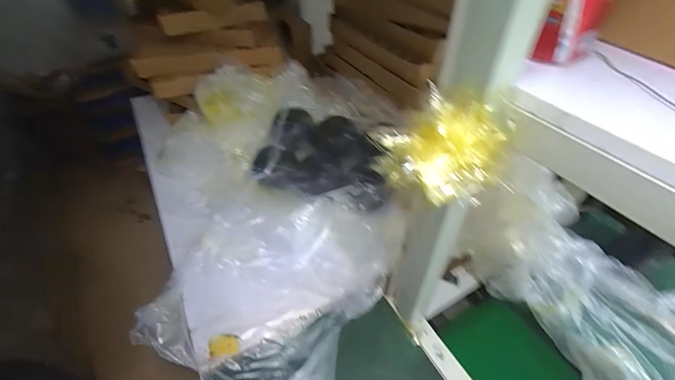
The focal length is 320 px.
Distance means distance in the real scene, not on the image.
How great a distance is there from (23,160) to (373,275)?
76.31 inches

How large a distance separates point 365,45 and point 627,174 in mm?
871

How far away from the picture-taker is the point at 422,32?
887 millimetres

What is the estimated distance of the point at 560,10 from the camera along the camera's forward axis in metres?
0.304

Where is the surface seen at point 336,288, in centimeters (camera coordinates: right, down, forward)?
(-0.1, 21.7, 69.6)

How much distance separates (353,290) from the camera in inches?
26.89

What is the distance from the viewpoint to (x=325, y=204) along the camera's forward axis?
75.9 cm

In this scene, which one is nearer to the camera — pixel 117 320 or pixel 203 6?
pixel 203 6

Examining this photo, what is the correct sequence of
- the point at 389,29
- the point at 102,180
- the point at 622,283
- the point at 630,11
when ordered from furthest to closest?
1. the point at 102,180
2. the point at 389,29
3. the point at 622,283
4. the point at 630,11

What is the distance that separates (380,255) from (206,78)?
0.734 metres

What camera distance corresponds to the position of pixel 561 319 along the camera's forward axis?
0.646 meters

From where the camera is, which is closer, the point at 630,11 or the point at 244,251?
the point at 630,11

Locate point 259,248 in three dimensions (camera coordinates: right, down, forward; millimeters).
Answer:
(-184, 138, 741)

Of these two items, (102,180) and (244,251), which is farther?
(102,180)

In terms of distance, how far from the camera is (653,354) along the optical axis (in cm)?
59.3

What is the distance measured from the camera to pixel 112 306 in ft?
6.406

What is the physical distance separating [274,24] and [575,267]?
113.2 centimetres

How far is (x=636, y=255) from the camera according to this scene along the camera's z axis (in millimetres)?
694

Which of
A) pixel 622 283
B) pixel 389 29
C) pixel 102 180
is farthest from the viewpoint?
pixel 102 180

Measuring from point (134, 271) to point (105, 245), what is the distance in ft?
0.765

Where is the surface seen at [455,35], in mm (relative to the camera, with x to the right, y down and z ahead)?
(112, -147, 299)

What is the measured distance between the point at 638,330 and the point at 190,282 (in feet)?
3.054

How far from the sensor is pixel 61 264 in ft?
6.249
